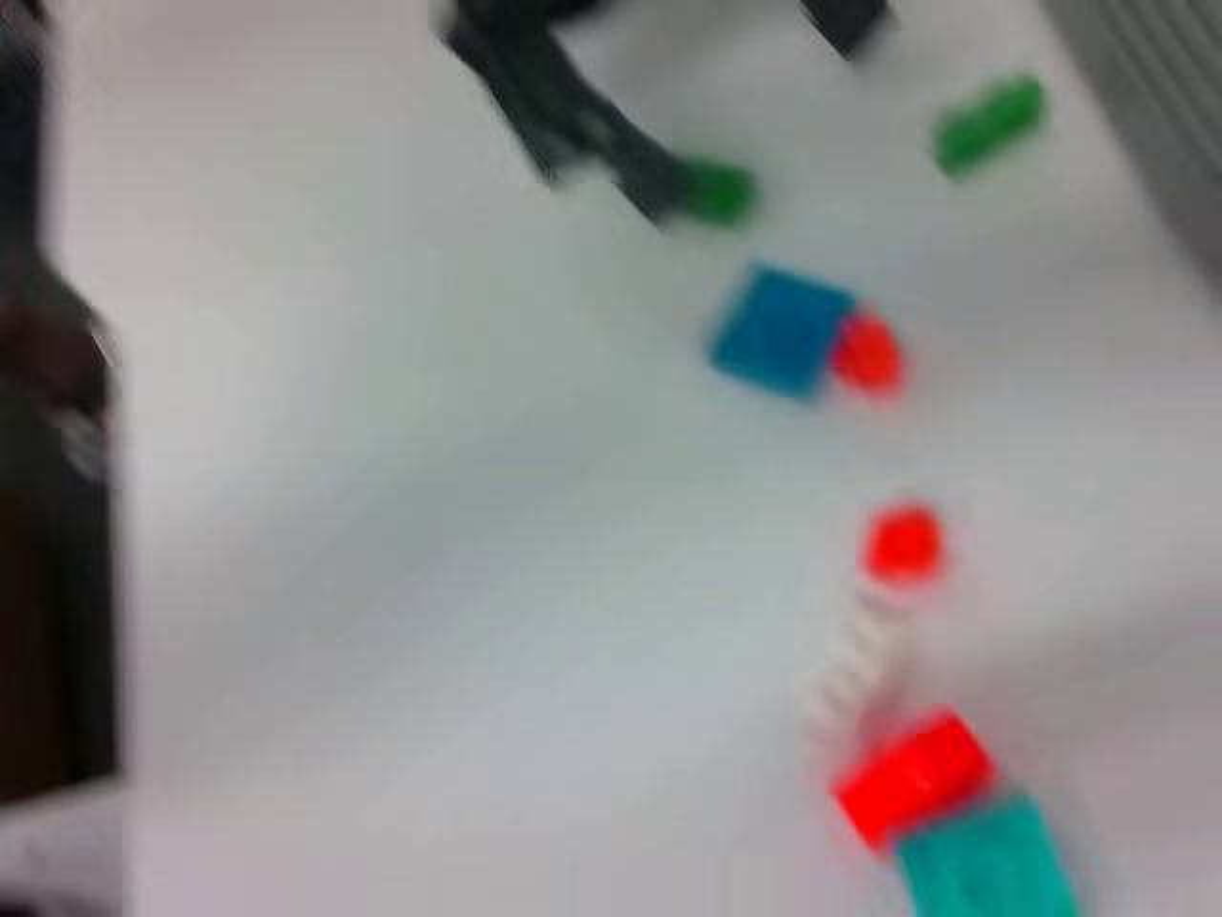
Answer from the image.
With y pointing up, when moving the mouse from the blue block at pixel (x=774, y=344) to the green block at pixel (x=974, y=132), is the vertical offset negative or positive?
positive
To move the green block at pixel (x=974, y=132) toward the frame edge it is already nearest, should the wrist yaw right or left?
left
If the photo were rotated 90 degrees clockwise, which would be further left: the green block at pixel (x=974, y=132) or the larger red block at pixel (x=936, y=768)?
the larger red block
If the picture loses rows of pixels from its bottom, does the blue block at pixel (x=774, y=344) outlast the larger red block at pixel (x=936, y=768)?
yes
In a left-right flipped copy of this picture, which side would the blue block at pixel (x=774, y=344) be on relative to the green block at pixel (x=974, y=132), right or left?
right
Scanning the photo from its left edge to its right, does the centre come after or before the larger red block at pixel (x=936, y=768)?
before
